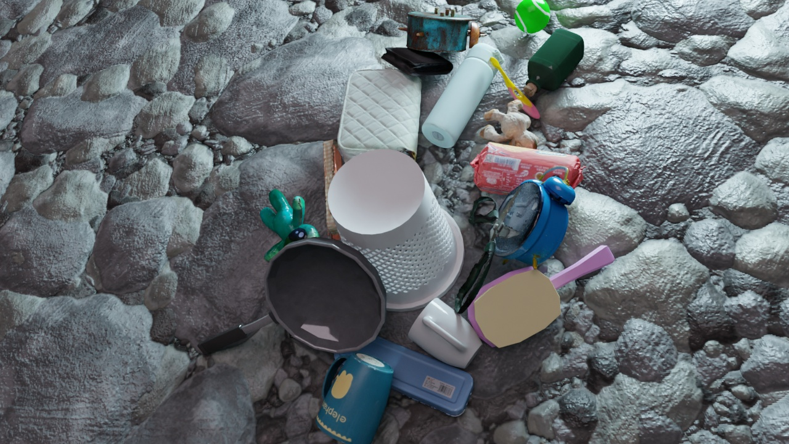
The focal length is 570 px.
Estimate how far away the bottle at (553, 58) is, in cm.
99.9
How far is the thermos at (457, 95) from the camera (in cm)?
101.0
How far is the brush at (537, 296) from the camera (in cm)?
80.2
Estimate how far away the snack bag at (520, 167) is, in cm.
90.1
